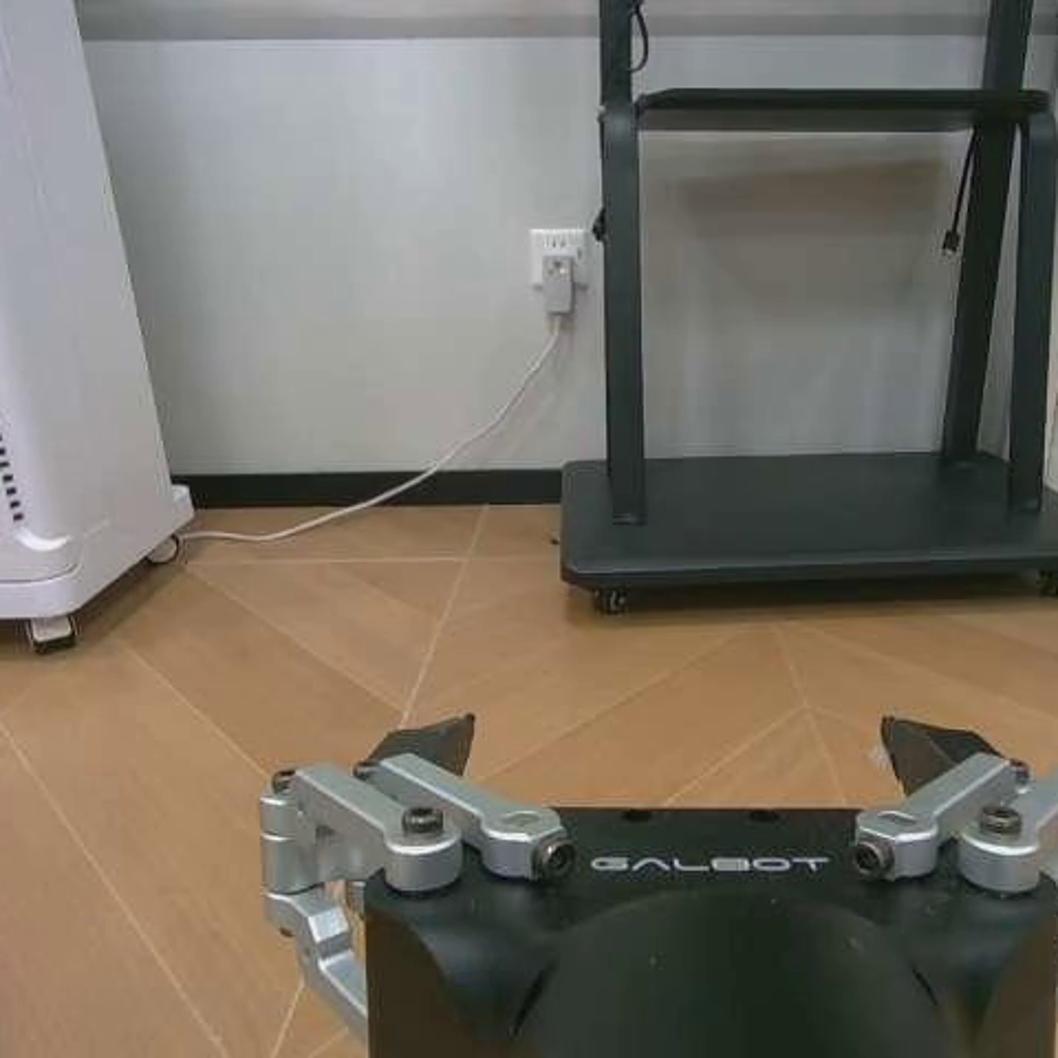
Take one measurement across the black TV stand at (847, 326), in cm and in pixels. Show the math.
Real size: about 55.9 cm
Edge pixels: (847, 91), (847, 578)
Size in the image = 578 - 91 = 487 px
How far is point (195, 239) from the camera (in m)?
1.293
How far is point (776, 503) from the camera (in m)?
1.186
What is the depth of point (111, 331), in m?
1.029
